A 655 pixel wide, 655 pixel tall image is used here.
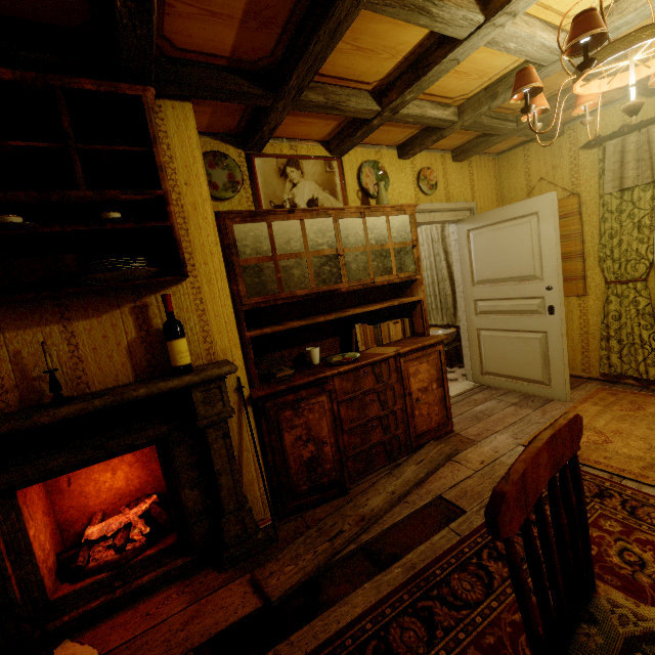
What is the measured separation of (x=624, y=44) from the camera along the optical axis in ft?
4.77

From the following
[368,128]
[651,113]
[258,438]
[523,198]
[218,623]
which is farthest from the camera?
[523,198]

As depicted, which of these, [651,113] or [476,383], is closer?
[651,113]

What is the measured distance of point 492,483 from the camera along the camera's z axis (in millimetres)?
2381

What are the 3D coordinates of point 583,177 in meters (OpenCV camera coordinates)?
(2.78, -1.63, 3.56)

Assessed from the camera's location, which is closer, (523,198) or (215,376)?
(215,376)

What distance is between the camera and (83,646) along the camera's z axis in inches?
65.7

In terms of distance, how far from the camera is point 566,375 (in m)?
3.33

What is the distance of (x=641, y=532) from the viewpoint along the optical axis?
1.79 m

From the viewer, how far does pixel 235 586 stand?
1.87 meters

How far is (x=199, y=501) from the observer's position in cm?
205

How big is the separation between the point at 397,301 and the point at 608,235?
239cm

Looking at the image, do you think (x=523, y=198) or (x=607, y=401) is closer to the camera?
(x=607, y=401)

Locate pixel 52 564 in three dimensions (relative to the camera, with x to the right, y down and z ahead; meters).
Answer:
(-1.65, 1.42, 1.96)

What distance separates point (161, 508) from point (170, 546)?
0.95ft

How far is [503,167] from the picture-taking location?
4.27 m

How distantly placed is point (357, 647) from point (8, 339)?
221 centimetres

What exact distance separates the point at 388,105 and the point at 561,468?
8.14 feet

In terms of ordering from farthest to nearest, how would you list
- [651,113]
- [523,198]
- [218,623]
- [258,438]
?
[523,198], [651,113], [258,438], [218,623]

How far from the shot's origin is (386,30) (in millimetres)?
1803

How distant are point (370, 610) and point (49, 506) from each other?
2081mm

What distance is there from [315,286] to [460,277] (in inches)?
97.3

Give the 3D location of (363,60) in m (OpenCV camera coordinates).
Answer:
(0.22, -1.65, 2.03)
